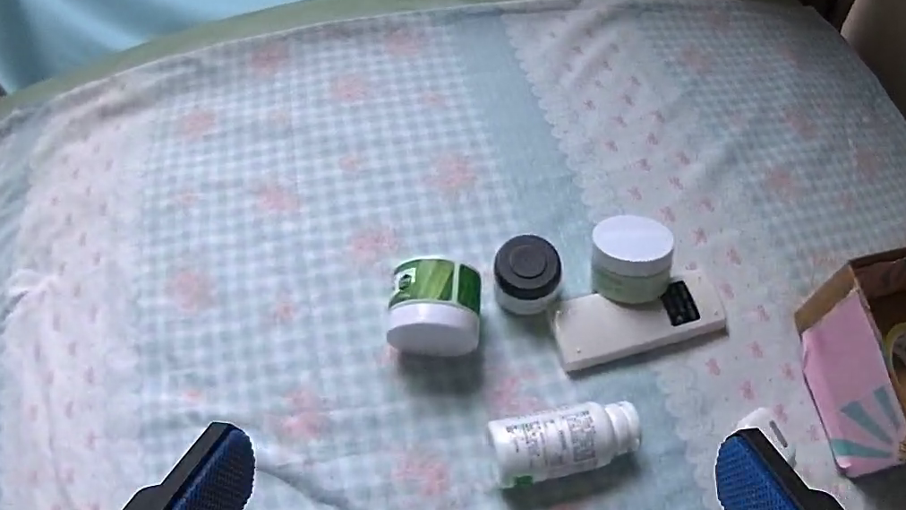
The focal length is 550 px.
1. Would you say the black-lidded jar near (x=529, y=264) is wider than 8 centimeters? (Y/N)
N
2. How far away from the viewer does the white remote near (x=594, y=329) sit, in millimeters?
433
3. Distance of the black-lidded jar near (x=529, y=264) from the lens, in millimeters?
424
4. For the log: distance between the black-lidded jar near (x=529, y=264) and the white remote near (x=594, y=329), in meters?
0.074
